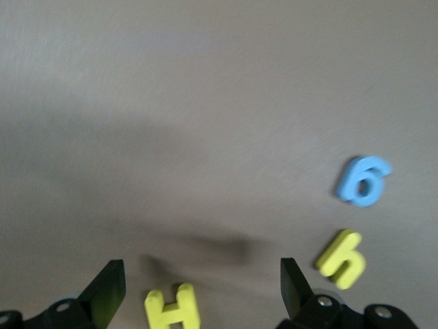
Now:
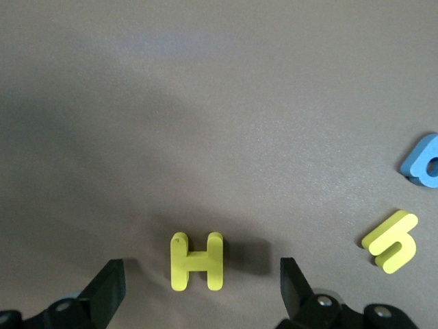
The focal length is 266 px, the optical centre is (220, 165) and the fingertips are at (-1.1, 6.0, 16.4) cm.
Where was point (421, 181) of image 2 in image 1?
[356, 201]
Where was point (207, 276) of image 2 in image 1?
[182, 325]
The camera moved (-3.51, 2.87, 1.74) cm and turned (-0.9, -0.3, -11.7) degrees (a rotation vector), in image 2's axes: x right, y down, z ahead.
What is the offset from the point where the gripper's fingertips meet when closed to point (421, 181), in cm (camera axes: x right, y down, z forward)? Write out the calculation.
Same point in image 1: (356, 201)
Lens distortion: small
Without the rotation = (356, 201) rotated by (0.9, 0.3, 11.7) degrees = (348, 224)
Parallax in x = 348 − 421 = -73 px
Pixels from centre = 348 − 220 = 128 px
Depth = (focal length × move right − pixels from centre × move ahead) ÷ parallax = (266 × (-3.51) − 128 × 1.74) ÷ (-73) = (-933.66 − 222.72) ÷ (-73) = -1156.38 ÷ (-73) = 15.8 cm
Right of the camera ≈ 12.1 cm
Down from the camera ≈ 0.9 cm
Offset = (right, down, depth) − fingertips = (12.1, 0.9, 15.8) − (-1.1, 6.0, 16.4) = (13.2, -5.1, -0.6) cm
Between the fingers? no
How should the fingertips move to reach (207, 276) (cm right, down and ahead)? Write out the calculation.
Same point in image 1: (182, 325)
Lens distortion: small
Without the rotation = (182, 325) rotated by (0.9, 0.3, 11.7) degrees = (153, 308)
Parallax in x = 153 − 207 = -54 px
Pixels from centre = 153 − 220 = -67 px
Depth = (focal length × move right − pixels from centre × move ahead) ÷ parallax = (266 × (-3.51) − (-67) × 1.74) ÷ (-54) = (-933.66 − (-116.58)) ÷ (-54) = -817.08 ÷ (-54) = 15.1 cm
Right of the camera = (x − centre x) × depth ÷ focal length = (207 − 220) × 15.1 ÷ 266 = -0.7 cm
Down from the camera = (y − centre y) × depth ÷ focal length = (276 − 165) × 15.1 ÷ 266 = 6.3 cm
Offset = (right, down, depth) − fingertips = (-0.7, 6.3, 15.1) − (-1.1, 6.0, 16.4) = (0.4, 0.3, -1.3) cm
Between the fingers? yes
